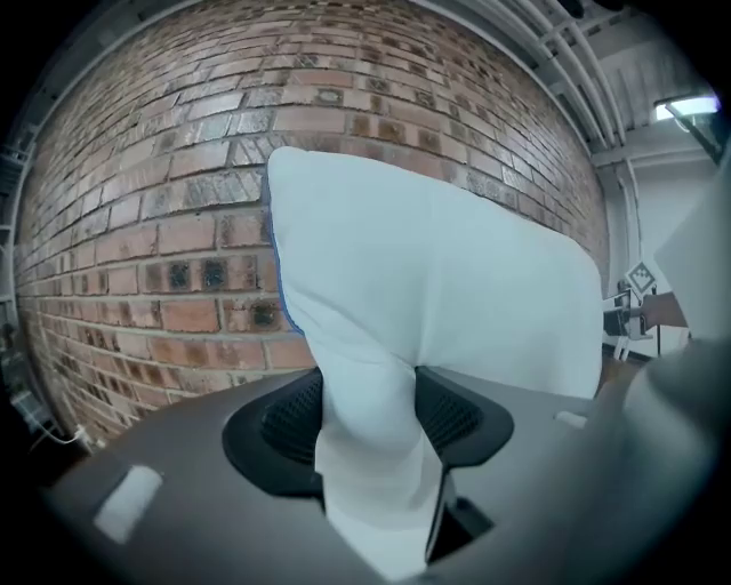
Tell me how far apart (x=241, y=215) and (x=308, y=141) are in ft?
0.49

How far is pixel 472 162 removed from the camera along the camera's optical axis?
0.917 feet

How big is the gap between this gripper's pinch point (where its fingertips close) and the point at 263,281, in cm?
19.5

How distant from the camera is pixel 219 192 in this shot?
18.3cm

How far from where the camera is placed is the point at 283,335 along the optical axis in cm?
23.2

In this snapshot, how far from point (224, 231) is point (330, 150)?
0.19 metres

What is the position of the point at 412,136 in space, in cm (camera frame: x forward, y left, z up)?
(24.3, -8.2, 27.1)

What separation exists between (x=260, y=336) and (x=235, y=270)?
101mm

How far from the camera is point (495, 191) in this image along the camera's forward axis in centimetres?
30.3

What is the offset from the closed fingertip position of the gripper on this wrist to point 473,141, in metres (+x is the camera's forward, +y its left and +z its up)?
(0.166, -0.228, 0.381)

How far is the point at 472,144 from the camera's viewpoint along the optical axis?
276 mm

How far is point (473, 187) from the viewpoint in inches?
11.24

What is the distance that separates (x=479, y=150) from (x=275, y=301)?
0.50 m

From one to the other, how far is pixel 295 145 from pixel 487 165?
39.1cm

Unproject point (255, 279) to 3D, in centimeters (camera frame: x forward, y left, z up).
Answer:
(21.3, 15.4, 1.3)

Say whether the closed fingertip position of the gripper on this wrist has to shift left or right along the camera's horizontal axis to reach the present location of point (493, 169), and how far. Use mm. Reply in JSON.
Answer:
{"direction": "right", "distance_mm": 285}

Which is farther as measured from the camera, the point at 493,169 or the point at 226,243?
the point at 493,169

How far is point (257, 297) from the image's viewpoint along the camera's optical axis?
8.53 inches

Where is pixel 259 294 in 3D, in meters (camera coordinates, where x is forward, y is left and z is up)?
(0.217, 0.149, -0.008)

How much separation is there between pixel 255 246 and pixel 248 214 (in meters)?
0.05

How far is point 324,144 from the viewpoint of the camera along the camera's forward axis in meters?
0.21

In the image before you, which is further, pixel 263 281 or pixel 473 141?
pixel 473 141

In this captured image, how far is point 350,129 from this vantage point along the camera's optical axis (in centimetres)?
21.6
